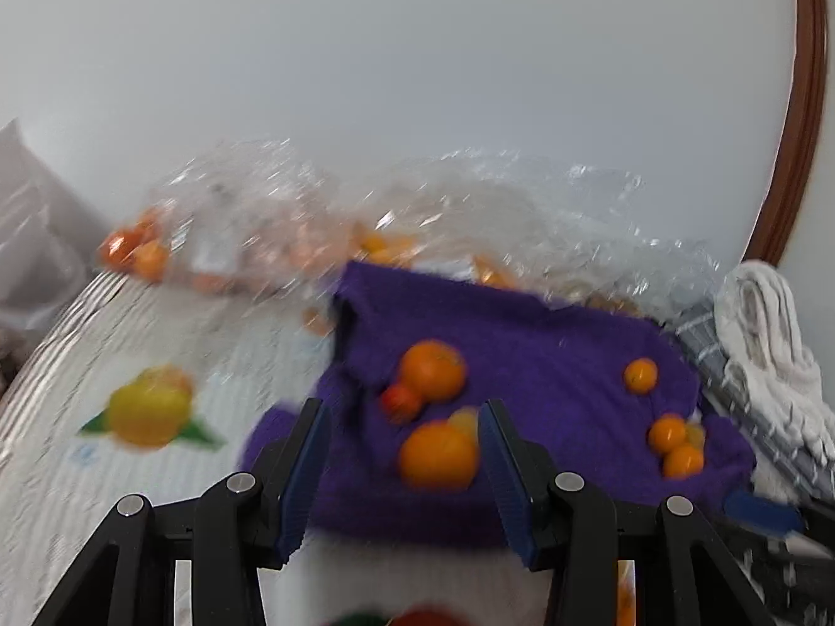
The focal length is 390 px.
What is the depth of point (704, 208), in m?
0.457
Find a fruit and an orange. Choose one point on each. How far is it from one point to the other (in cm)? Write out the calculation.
Fruit: at (667, 430), depth ≈ 23.0 cm
Orange: at (433, 368), depth ≈ 23.0 cm
Offset in the image plane ≈ 18.7 cm
Depth offset = 23.0 - 23.0 = 0.0 cm
Total distance = √(offset in the image plane² + depth offset²) = √(18.7² + 0.0²) = 18.7 cm
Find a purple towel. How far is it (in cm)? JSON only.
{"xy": [555, 365], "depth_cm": 30.8}
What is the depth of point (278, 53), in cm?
30.4
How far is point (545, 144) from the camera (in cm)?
38.7
